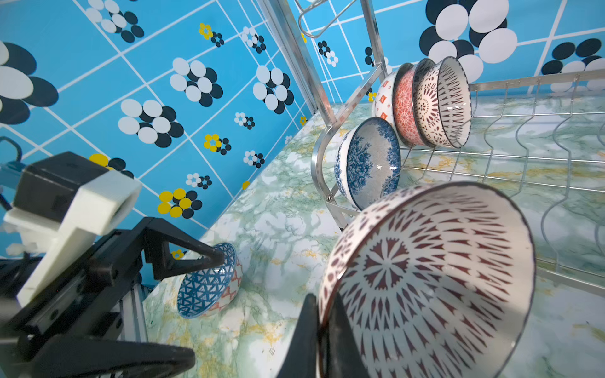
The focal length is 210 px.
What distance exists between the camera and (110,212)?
0.441 feet

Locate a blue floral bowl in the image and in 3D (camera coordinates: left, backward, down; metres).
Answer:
[366,164], at (-0.081, -0.327, -0.030)

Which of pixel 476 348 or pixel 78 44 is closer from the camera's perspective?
pixel 476 348

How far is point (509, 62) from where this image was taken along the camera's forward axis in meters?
0.388

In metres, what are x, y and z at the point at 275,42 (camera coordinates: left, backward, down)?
(0.121, -0.655, -0.415)

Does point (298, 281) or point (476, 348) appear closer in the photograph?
point (476, 348)

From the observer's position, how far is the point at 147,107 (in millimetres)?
489

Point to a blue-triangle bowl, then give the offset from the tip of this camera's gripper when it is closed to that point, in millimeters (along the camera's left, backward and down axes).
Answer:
(206,284), offset (201, -297, 122)

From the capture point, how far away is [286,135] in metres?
0.751

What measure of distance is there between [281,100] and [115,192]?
2.077ft

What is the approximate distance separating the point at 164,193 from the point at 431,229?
62.3 cm

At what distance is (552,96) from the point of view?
1.164 ft

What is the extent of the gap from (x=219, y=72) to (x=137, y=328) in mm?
586

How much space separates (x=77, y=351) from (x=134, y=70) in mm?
535

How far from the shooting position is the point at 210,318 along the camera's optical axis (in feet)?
1.169

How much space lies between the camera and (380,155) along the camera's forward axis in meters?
0.320

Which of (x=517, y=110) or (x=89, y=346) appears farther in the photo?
(x=517, y=110)

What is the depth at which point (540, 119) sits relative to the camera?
1.113 ft

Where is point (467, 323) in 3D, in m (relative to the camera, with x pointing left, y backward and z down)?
(-0.089, -0.122, 0.075)
